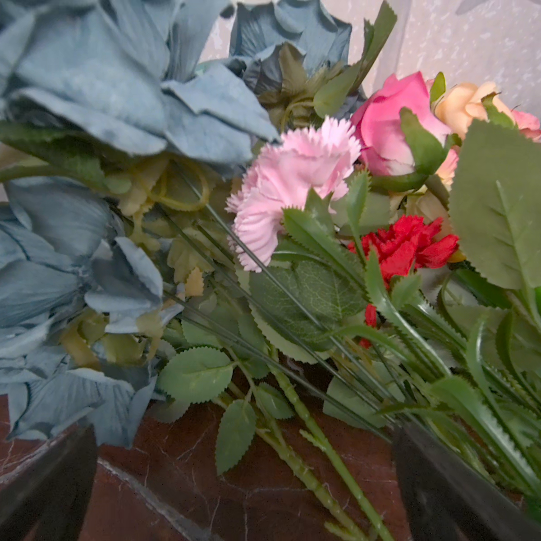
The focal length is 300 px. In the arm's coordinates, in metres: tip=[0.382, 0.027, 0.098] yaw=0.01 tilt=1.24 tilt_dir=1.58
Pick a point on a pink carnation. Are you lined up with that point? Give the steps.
Pink carnation: at (299, 166)
Spot straight below the gripper: (247, 496)
Gap right in the picture ≈ 0.023 m
Gap up in the picture ≈ 0.079 m
Picture right, in the arm's axes = (cos(yaw), sin(yaw)) = (cos(0.01), sin(0.01)) = (1.000, 0.010)
Picture up, in the arm's axes = (-sin(yaw), cos(yaw)) = (-0.010, 1.000)
Move = gap right × picture right + gap up × picture up = 0.023 × (1.000, 0.010) + 0.079 × (-0.010, 1.000) = (0.022, 0.079) m
Target = tip + move = (0.382, 0.027) + (0.022, 0.079) = (0.404, 0.106) m
Distance to move = √(0.022² + 0.079²) = 0.082 m
Lined up (within 0.02 m)? 0.082 ≥ 0.02, so no
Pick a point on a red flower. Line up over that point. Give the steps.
Red flower: at (404, 245)
Spot straight below the gripper: (247, 496)
Gap right in the picture ≈ 0.073 m
Gap up in the picture ≈ 0.072 m
Picture right, in the arm's axes = (cos(yaw), sin(yaw)) = (cos(0.01), sin(0.01)) = (1.000, 0.010)
Picture up, in the arm's axes = (-sin(yaw), cos(yaw)) = (-0.010, 1.000)
Move = gap right × picture right + gap up × picture up = 0.073 × (1.000, 0.010) + 0.072 × (-0.010, 1.000) = (0.072, 0.073) m
Target = tip + move = (0.382, 0.027) + (0.072, 0.073) = (0.454, 0.100) m
Distance to move = √(0.072² + 0.073²) = 0.103 m
Lined up already (within 0.02 m)? 0.103 ≥ 0.02, so no
